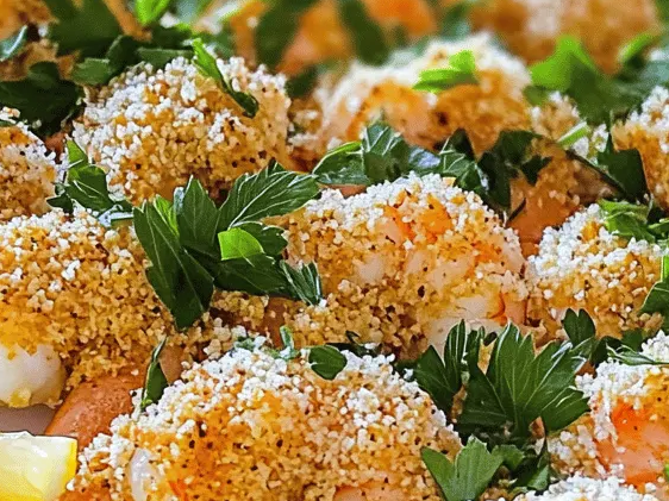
If I'm looking through this camera, how far away is the herb garnish at [225, 243] in cm? Return JSON.
Answer:
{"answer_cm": 34.7}
